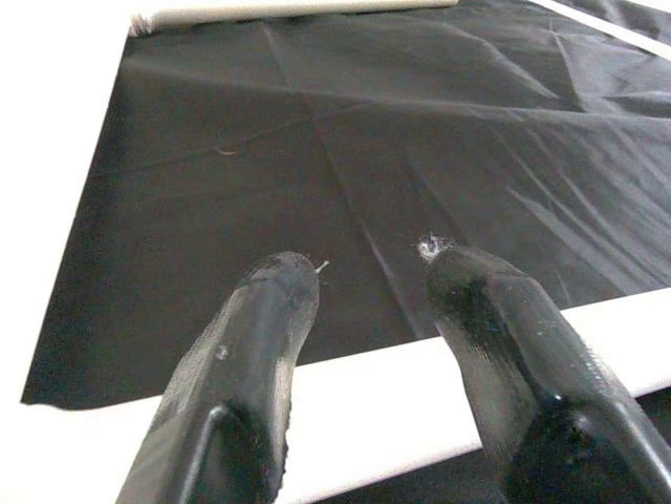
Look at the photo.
distance camera pixel 473,348
A: 0.076 metres B: 0.114 metres C: 0.051 metres
Answer:
A
What's the depth to pixel 511,392?
A: 0.132 metres B: 0.064 metres C: 0.031 metres D: 0.271 metres
Answer:
B
camera to pixel 516,333 distance pls
A: 0.107 metres B: 0.065 metres
Answer:
B
In this picture, how far from the camera is pixel 460,315?
A: 0.754 metres B: 0.081 metres C: 0.171 metres D: 0.359 metres
Answer:
B
Pixel 466,331 — depth?
A: 0.127 metres B: 0.080 metres C: 0.050 metres D: 0.031 metres
Answer:
B
